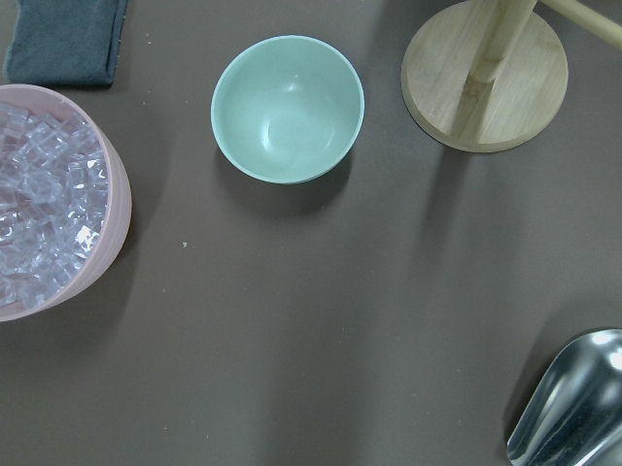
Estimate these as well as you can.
Query: Tell me the distance from the viewpoint to the spot at (417,58). A rough figure will do. Answer in a sentence.
Result: Relative to the camera, the spot at (417,58) sits at a depth of 43 centimetres.
Query: Give me the depth of the spot at (428,225). A rough figure will do. Answer in a sentence.
Result: The distance from the camera to the spot at (428,225) comes out to 41 centimetres.
Query: How far does the spot at (85,330) lie from the point of view of this shot? A rough figure will do. Answer in a sentence.
Result: The distance between the lens and the spot at (85,330) is 44 centimetres.
